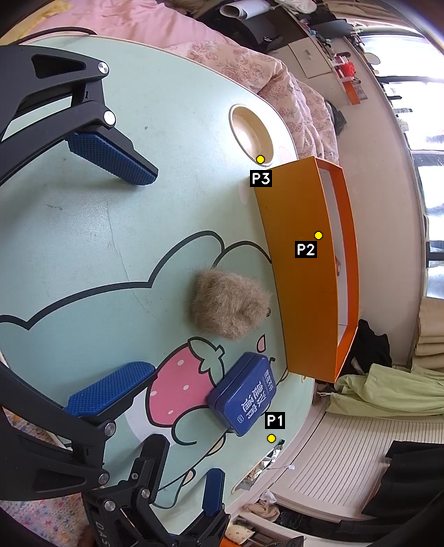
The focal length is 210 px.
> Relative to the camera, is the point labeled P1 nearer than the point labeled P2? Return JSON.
{"answer": false}
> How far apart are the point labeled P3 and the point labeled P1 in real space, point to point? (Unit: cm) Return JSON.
{"answer_cm": 38.3}
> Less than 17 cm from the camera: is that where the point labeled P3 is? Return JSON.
{"answer": false}
